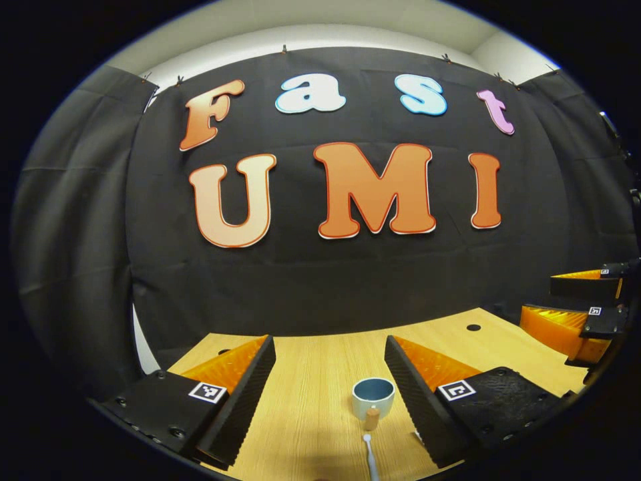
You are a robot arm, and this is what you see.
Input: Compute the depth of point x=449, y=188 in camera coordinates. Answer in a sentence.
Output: Point x=449, y=188 sits about 25 in away.
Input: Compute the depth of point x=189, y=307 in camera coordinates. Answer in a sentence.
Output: Point x=189, y=307 sits about 28 in away.
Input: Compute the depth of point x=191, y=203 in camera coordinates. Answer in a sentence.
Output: Point x=191, y=203 sits about 27 in away.
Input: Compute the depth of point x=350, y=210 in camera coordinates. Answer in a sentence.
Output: Point x=350, y=210 sits about 26 in away.
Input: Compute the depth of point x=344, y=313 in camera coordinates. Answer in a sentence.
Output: Point x=344, y=313 sits about 27 in away.
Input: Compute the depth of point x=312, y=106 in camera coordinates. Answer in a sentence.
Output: Point x=312, y=106 sits about 25 in away.
